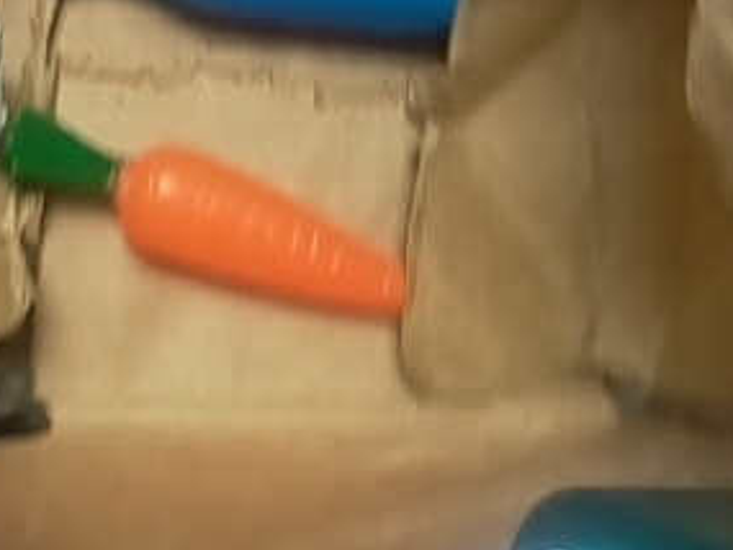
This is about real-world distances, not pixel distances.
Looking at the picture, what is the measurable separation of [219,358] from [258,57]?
8.5 cm

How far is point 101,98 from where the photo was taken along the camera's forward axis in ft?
0.743

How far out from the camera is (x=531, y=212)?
0.824 ft

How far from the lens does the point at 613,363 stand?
0.238 meters

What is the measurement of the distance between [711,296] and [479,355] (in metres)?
0.063

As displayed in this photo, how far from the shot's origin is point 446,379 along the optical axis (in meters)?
0.238

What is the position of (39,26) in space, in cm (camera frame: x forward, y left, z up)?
(21.9, 8.7, 6.9)

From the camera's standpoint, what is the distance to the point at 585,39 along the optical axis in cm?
25.3

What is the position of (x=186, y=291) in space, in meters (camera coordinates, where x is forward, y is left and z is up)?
(0.229, 0.048, -0.005)

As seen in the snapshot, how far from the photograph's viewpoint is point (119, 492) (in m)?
0.193

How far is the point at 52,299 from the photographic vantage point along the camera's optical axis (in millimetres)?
220

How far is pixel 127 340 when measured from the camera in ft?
0.736

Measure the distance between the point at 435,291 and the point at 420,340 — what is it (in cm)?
1.4

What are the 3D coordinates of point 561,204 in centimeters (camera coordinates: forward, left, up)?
(25.3, -5.4, 2.0)

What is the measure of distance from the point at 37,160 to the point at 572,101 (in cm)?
14.9

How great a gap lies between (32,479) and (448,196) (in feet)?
0.438

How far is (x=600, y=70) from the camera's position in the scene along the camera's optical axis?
253 millimetres

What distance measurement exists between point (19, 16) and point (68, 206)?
55 millimetres
